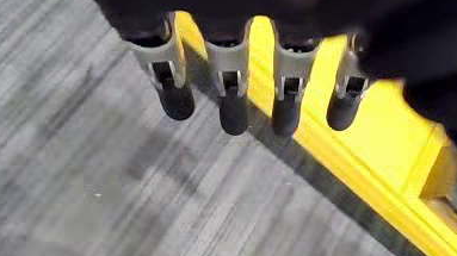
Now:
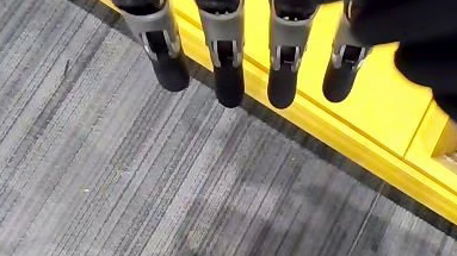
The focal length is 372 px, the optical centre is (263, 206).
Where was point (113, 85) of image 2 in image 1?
[134, 94]
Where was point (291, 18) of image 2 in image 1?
on the gripper
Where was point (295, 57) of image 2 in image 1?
on the gripper
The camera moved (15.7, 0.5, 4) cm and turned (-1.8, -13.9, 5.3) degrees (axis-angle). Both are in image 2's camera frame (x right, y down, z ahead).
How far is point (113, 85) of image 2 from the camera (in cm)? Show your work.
In image 1: (134, 94)
Lens distortion: small
With the camera's turn undone = (134, 94) rotated by (1.8, 13.9, -5.3) degrees = (218, 95)
Shift in x = 218 - 113 = 105 px
Pixels from centre = 218 - 263 = -45 px
Depth = (focal length * move right - pixels from centre * move ahead) / shift = (372 * 15.7 - (-45) * 4) / 105 = (5840.4 - (-180)) / 105 = 6020.4 / 105 = 57.3 cm
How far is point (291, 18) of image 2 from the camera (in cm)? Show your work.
In image 1: it moves with the camera, so can't triangulate
Depth by eye: about 12.4 cm
